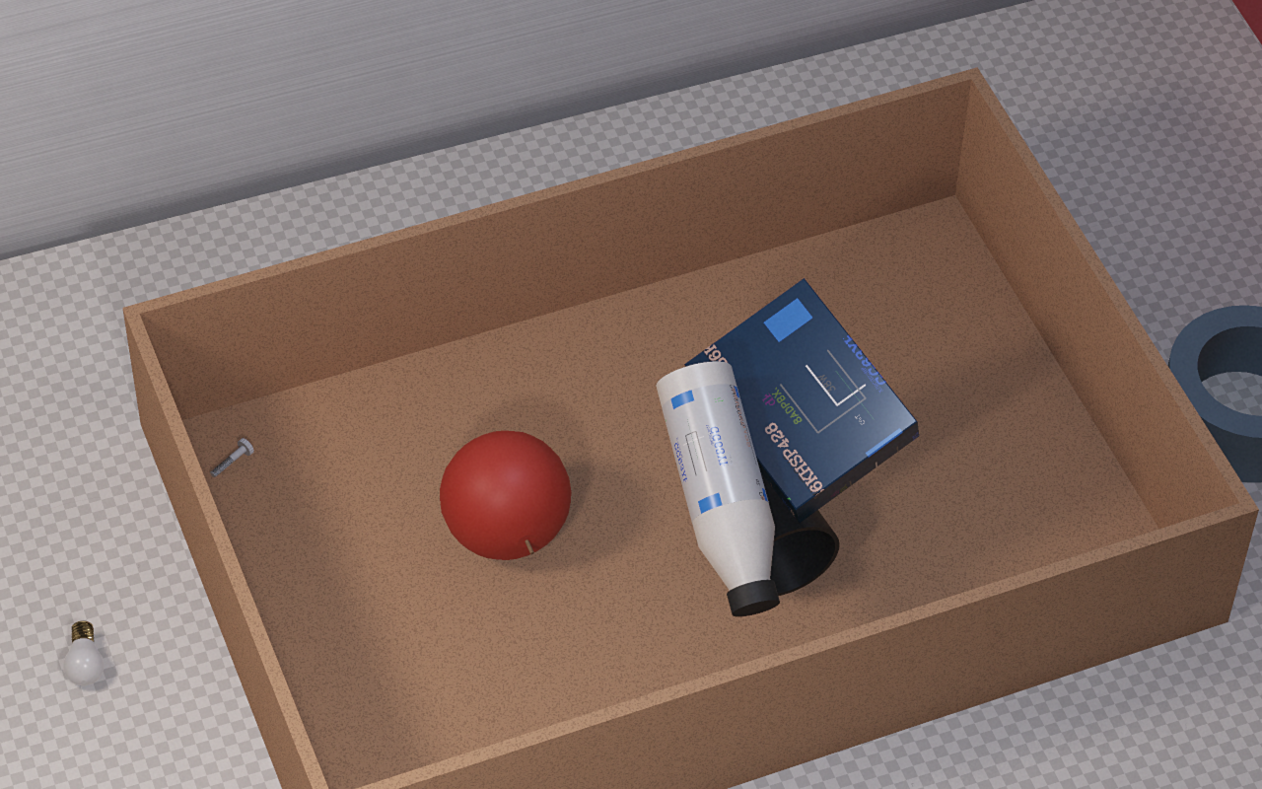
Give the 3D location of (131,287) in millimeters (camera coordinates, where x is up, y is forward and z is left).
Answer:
(73, 2296, 342)

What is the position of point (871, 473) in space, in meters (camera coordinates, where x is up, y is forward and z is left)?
(-0.052, 2.203, -0.158)

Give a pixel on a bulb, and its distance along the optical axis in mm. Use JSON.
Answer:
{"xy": [83, 656], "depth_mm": 2076}

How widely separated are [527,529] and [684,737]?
193mm

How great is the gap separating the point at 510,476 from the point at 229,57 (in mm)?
377

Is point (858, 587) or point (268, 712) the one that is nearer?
point (268, 712)

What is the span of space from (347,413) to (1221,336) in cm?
58.3

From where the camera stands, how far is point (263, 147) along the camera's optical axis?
2.337m

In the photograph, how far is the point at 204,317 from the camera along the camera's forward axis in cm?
215.2

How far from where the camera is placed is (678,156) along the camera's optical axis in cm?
221.8

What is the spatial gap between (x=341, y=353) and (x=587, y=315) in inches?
6.80

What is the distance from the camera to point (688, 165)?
7.291 feet

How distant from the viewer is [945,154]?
7.609 feet

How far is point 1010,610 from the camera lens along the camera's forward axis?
202.2 centimetres

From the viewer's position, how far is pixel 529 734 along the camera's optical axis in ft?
6.344

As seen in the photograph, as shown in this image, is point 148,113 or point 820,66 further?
point 820,66

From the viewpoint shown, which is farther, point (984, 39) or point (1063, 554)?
point (984, 39)

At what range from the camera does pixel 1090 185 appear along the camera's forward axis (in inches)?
93.34

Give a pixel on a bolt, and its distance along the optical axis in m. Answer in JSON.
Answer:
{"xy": [232, 458], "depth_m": 2.192}
